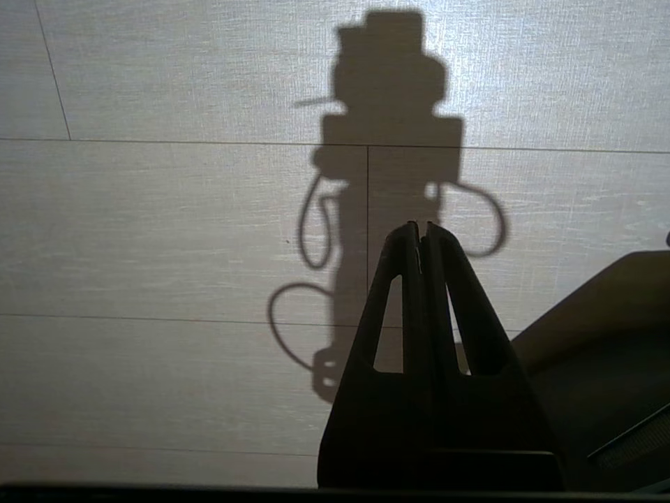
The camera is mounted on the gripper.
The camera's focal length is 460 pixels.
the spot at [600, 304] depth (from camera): 0.463 m
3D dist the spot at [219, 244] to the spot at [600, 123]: 0.395 m
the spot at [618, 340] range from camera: 0.471 m
